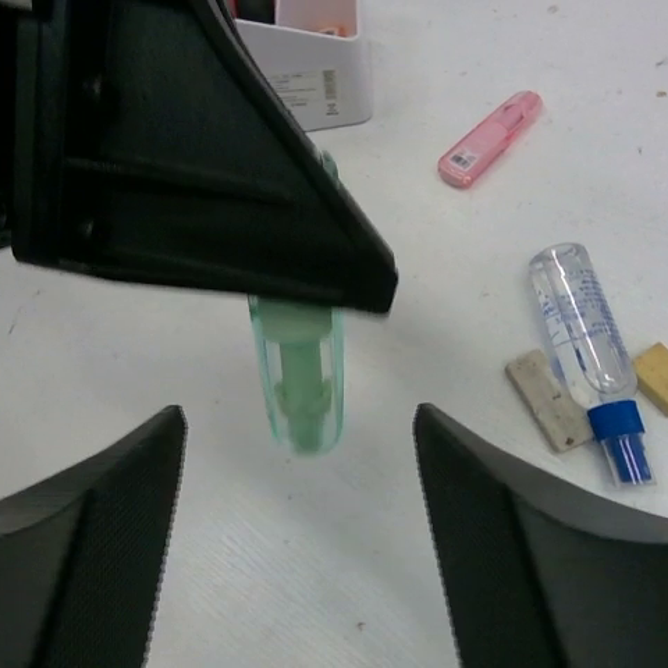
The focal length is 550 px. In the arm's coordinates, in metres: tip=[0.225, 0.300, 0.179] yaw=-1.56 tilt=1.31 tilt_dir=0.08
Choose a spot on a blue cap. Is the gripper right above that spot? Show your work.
Blue cap: at (621, 440)
Spot straight below the gripper: (380, 497)
Offset right in the picture ~ 0.120 m
Offset up in the picture ~ 0.019 m
Picture right, in the arm's axes = (cos(yaw), sin(yaw)) = (cos(-1.56), sin(-1.56)) = (0.011, -1.000)
Picture up, in the arm's axes = (-sin(yaw), cos(yaw)) = (1.000, 0.011)
Move = offset right * picture right + offset up * picture up = 0.120 * (0.011, -1.000) + 0.019 * (1.000, 0.011) = (0.020, -0.120) m
New position = tip + move = (0.225, 0.300) + (0.020, -0.120) = (0.245, 0.180) m
Length of the move = sqrt(0.020**2 + (-0.120)**2) = 0.122 m
Lined up (within 0.02 m)? 0.122 >= 0.02, so no
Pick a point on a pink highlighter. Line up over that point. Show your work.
Pink highlighter: at (489, 139)
Spot straight below the gripper: (380, 497)
Offset right in the picture ~ 0.085 m
Offset up in the picture ~ 0.221 m
Picture right, in the arm's axes = (cos(yaw), sin(yaw)) = (cos(-1.56), sin(-1.56)) = (0.011, -1.000)
Picture up, in the arm's axes = (-sin(yaw), cos(yaw)) = (1.000, 0.011)
Move = offset right * picture right + offset up * picture up = 0.085 * (0.011, -1.000) + 0.221 * (1.000, 0.011) = (0.222, -0.083) m
New position = tip + move = (0.225, 0.300) + (0.222, -0.083) = (0.447, 0.217) m
Length of the move = sqrt(0.222**2 + (-0.083)**2) = 0.237 m
Already lined up (within 0.02 m)? 0.237 >= 0.02, so no
